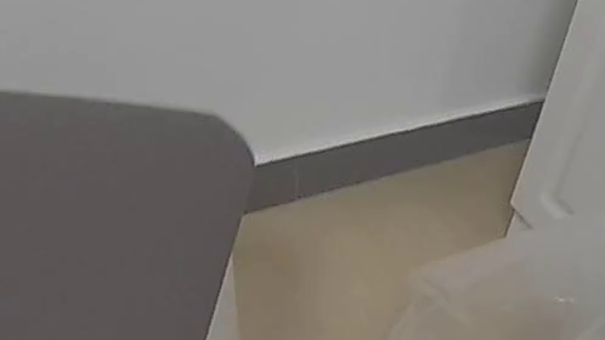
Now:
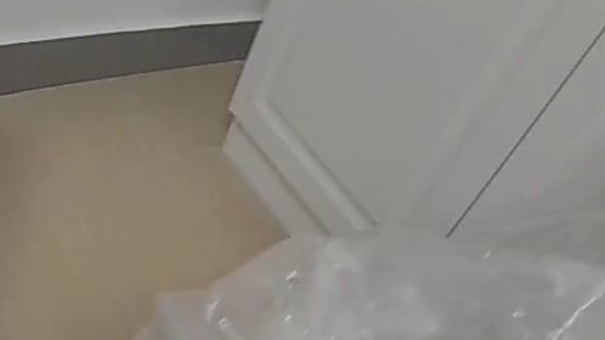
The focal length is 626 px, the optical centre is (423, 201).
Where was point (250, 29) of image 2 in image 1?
[532, 112]
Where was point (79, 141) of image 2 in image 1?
[362, 244]
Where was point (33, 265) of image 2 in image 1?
out of view
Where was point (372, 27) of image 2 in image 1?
out of view
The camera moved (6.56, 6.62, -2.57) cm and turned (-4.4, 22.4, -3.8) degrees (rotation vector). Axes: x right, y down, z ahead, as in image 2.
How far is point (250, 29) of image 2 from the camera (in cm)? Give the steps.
Match in image 1: (532, 112)
Lens distortion: too large to triangulate
Estimated depth ≈ 112.1 cm
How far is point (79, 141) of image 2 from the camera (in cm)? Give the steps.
Match in image 1: (362, 244)
Lens distortion: too large to triangulate
Estimated depth ≈ 85.3 cm
